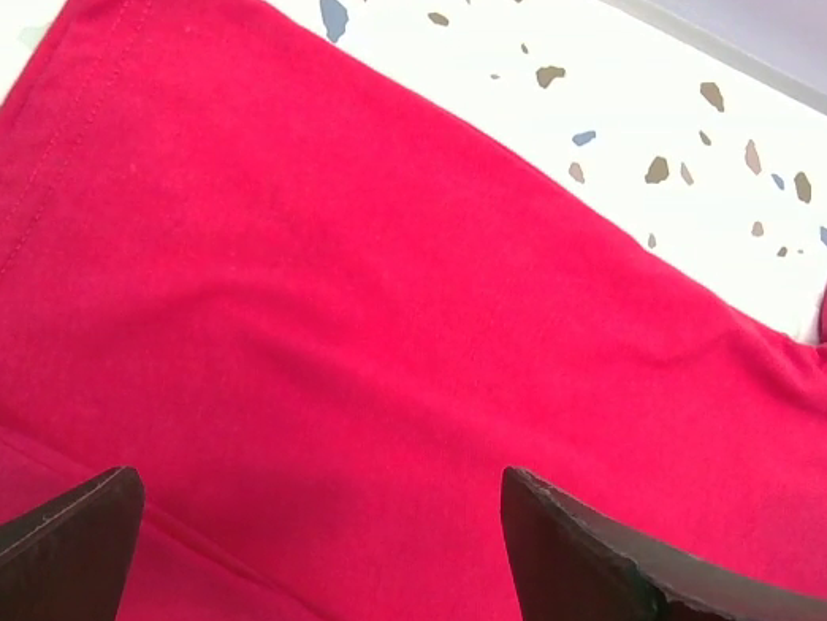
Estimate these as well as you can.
<question>What lateral correction lines the TCP up with the red fabric at pixel (224, 266)? Round it. Spell it out.</question>
<answer>Left by four centimetres</answer>
<question>Moving forward 13 centimetres along where it's aimed, does the hand stay short of the red fabric at pixel (224, 266)?</question>
<answer>Nope</answer>
